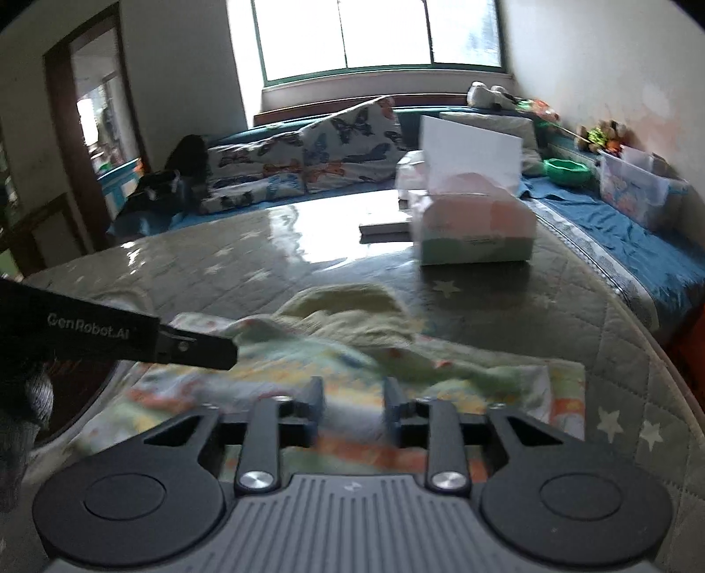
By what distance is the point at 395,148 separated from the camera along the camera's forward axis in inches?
65.92

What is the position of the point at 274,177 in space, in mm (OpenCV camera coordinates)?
(-426, -699, 1663)

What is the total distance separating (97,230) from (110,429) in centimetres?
294.2

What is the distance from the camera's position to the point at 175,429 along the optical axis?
7.3cm

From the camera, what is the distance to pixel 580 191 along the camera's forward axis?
127.4 centimetres

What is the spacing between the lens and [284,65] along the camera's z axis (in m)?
2.131

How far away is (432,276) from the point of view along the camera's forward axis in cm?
30.6

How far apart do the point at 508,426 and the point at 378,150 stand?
6.025ft

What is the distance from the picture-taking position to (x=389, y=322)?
0.753 ft

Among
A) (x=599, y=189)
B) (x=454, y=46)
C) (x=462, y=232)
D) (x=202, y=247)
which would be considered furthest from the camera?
(x=454, y=46)

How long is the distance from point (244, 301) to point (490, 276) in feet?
0.789

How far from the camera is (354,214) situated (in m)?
0.452

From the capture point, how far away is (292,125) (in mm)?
1709

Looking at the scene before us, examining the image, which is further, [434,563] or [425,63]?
[425,63]

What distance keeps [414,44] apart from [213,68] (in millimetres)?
1626

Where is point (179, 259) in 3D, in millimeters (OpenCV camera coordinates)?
(-249, -67, 424)

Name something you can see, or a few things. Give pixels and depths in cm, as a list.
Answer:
- garment [484, 374]: 18.3 cm
- tissue box [476, 229]: 28.8 cm

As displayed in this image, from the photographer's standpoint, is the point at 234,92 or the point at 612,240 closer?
the point at 612,240
